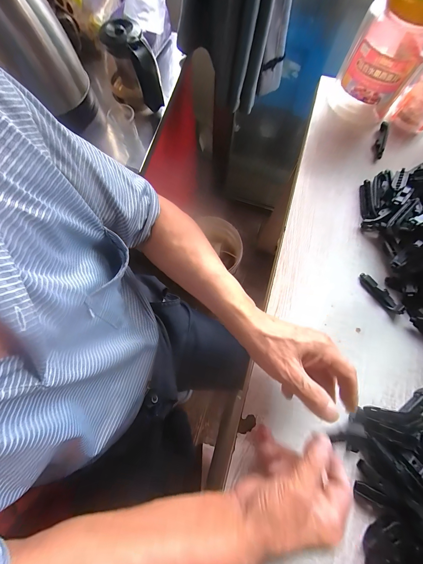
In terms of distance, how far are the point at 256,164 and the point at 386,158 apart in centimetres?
92.1

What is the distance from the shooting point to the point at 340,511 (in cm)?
22.1

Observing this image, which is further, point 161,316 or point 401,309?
point 161,316

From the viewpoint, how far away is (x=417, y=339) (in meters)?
0.343

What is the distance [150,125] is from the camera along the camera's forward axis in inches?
21.66

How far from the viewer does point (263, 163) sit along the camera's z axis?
1280 millimetres

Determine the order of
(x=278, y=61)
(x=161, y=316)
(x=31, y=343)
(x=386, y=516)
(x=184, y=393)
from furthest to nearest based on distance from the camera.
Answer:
(x=184, y=393) > (x=278, y=61) > (x=161, y=316) > (x=386, y=516) > (x=31, y=343)

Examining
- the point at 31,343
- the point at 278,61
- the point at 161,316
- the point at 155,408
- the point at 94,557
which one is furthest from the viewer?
the point at 278,61

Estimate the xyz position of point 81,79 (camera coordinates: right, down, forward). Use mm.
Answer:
(-265, -415, 479)

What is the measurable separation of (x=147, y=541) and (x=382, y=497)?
27.0cm

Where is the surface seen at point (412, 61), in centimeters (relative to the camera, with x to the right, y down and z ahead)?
(29.1, -31.9, 33.8)

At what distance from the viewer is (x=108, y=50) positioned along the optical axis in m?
0.446

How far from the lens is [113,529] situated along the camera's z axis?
8.90 inches

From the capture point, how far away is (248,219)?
1243 millimetres

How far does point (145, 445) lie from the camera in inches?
27.96

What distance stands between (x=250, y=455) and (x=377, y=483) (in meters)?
0.153

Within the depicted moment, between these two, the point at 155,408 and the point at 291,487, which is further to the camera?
the point at 155,408

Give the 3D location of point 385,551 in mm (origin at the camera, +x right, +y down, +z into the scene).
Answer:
(199, 309, 269)

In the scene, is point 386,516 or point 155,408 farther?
point 155,408

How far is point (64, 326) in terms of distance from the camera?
20.7 cm

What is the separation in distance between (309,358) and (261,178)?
128.8 cm

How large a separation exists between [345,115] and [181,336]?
0.541m

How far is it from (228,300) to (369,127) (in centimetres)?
45.2
